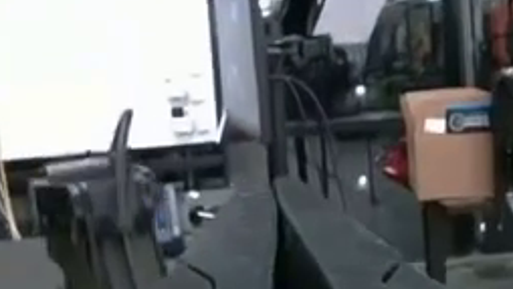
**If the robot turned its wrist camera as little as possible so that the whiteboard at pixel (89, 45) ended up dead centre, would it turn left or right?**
Left.

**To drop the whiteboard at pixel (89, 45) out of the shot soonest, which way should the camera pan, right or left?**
Right.

